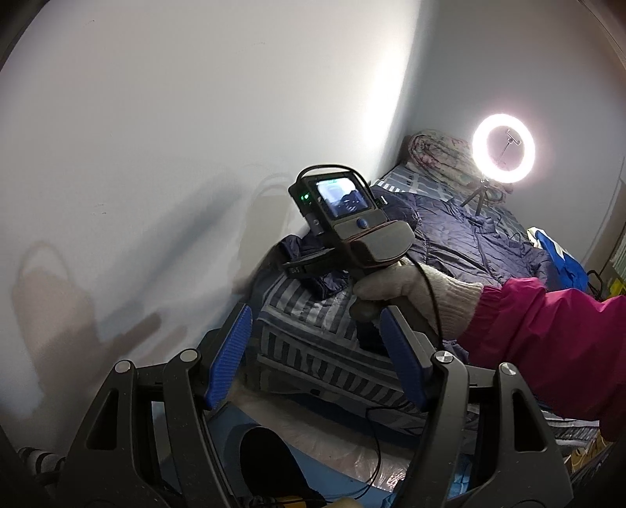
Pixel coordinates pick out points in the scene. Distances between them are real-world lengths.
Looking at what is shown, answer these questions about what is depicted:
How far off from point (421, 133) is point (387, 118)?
2.267 ft

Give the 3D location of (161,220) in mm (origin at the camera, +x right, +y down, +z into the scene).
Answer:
(-125, -21, 167)

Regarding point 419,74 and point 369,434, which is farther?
point 419,74

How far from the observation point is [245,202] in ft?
0.87

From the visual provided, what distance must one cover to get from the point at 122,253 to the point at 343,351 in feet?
0.86

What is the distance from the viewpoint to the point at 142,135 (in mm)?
115

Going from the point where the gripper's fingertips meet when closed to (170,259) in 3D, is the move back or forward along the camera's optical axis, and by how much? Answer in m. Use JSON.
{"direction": "forward", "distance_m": 0.062}

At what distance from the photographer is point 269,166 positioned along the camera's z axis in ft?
0.90

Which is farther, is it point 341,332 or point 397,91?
point 397,91

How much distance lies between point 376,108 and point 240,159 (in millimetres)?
495

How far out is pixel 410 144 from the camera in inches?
49.74

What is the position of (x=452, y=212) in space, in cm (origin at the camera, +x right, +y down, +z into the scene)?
(49.2, -12.2, 75.2)

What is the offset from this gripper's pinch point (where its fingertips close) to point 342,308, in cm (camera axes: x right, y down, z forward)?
(3.9, 5.1, 19.3)

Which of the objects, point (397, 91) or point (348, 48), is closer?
point (348, 48)

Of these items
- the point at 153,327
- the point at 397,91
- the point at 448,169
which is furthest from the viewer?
the point at 448,169

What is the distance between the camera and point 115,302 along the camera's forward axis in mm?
144

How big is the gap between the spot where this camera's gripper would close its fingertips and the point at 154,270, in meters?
0.15

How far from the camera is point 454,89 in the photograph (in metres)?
1.31

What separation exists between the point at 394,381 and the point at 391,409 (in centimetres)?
7.4

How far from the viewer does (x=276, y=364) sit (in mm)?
330

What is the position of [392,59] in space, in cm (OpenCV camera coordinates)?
(20.8, -50.3, 47.2)

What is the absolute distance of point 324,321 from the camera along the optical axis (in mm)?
301

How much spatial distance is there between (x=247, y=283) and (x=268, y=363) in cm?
13.0

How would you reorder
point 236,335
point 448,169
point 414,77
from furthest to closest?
1. point 448,169
2. point 414,77
3. point 236,335

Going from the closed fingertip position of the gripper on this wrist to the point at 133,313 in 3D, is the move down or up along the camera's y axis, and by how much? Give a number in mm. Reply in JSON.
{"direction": "down", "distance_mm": 27}

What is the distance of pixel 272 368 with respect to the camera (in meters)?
0.34

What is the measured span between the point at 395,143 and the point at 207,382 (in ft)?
3.95
